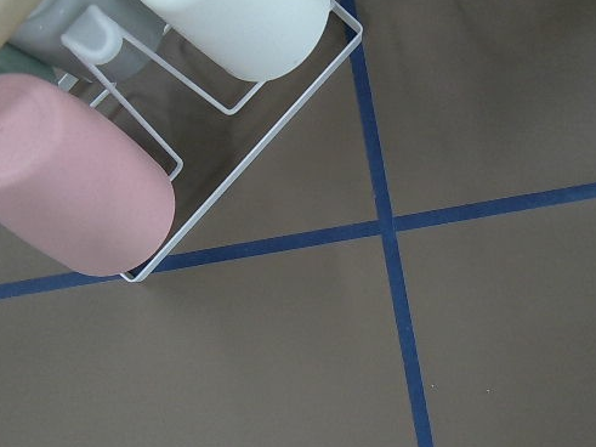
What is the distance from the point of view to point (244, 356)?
1.214 ft

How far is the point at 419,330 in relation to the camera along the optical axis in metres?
0.363

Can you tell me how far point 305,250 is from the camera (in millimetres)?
373

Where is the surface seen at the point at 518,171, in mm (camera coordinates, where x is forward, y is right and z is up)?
(367, 143, 33)

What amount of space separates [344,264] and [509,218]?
4.36 inches

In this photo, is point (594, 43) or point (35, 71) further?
point (594, 43)

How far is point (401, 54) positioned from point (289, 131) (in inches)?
3.56

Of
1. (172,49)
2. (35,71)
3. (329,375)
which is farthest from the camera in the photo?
(172,49)

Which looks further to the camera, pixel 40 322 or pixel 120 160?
pixel 40 322

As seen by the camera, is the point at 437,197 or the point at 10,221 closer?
the point at 10,221

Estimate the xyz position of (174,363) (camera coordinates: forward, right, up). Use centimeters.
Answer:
(37.3, -8.2, -9.3)

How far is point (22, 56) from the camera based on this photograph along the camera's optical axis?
264 mm

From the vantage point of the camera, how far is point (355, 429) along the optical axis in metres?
0.361

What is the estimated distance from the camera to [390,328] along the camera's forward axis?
36.4cm

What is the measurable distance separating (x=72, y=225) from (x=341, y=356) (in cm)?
18.9

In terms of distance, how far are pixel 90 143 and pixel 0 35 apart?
2.10 inches

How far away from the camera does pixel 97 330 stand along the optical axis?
37.9 centimetres

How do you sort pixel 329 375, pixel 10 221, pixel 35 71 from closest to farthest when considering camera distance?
1. pixel 10 221
2. pixel 35 71
3. pixel 329 375

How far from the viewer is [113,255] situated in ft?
0.961

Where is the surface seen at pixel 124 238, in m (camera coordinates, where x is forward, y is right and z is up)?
(0.288, -0.088, -0.008)

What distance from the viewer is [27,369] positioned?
38.0 centimetres

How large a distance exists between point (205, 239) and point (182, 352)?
0.251 feet
